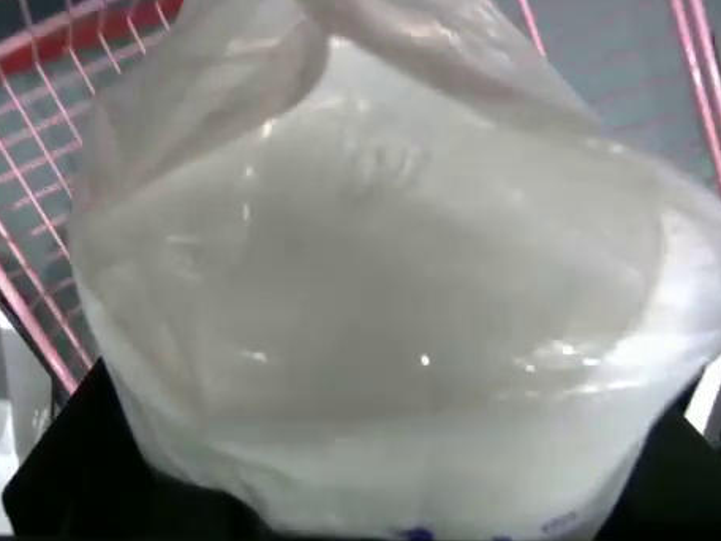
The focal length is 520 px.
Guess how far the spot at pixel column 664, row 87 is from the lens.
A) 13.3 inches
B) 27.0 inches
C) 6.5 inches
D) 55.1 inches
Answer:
D)
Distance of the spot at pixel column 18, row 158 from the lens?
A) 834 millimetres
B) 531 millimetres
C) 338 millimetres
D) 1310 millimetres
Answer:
A)
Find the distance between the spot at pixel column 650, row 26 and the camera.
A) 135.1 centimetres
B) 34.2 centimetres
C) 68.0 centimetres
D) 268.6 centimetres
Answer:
A)
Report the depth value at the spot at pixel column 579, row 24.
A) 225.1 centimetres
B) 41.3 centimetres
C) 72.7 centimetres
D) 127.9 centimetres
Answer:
D)
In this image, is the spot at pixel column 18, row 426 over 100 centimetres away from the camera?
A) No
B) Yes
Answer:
A)
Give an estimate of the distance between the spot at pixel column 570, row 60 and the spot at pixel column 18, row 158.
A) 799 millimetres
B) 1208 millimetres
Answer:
B)
